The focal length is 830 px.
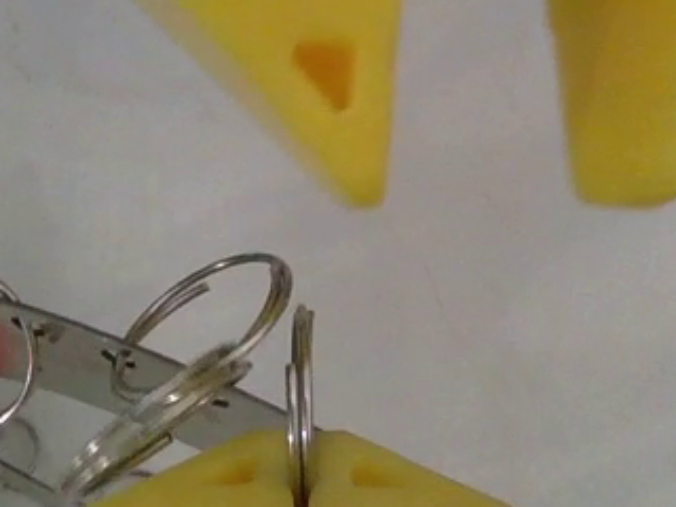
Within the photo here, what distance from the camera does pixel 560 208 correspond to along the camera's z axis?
0.329 metres

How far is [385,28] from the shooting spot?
6.5 cm

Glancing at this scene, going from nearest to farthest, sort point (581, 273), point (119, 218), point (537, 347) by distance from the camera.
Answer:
point (119, 218) < point (537, 347) < point (581, 273)

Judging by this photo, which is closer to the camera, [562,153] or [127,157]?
[127,157]

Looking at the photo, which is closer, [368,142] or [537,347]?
[368,142]

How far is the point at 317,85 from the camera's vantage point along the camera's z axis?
6.9cm

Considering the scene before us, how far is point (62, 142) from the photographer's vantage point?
0.249 m

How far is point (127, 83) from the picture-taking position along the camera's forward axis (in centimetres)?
26.7

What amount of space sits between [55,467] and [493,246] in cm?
16.8

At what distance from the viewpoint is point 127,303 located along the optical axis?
239 mm

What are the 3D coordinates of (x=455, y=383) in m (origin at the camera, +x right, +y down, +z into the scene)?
(0.038, 0.042, 0.276)

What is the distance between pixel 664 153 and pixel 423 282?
214 millimetres

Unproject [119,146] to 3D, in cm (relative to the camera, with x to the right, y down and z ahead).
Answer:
(-6.9, -3.4, 25.7)

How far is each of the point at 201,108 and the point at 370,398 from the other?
0.109 m

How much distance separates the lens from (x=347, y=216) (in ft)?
0.931

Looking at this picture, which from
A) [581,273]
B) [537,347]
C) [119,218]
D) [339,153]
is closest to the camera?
[339,153]

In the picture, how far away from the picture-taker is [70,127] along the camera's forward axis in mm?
252

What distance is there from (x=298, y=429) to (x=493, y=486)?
0.639ft

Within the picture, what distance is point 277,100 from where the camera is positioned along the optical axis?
65mm

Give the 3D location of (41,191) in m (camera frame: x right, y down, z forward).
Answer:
(-0.088, -0.018, 0.240)

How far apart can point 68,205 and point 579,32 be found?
0.613 ft
